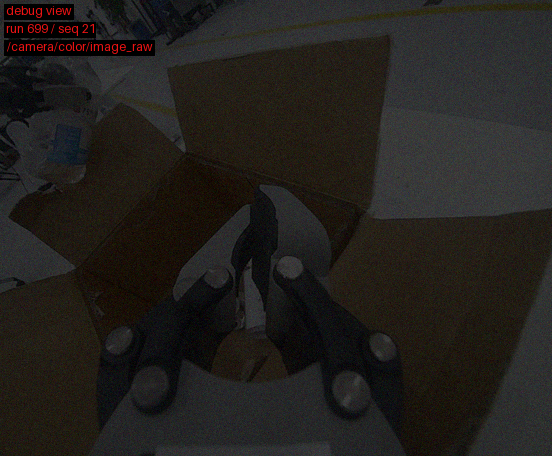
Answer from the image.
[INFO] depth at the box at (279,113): 23.1 cm
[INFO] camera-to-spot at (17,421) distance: 18.4 cm
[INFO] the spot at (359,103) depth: 17.9 cm
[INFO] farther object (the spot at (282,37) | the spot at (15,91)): the spot at (282,37)
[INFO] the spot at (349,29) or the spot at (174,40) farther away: the spot at (174,40)
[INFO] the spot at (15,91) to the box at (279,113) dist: 26.6 cm
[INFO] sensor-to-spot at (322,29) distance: 227.7 cm
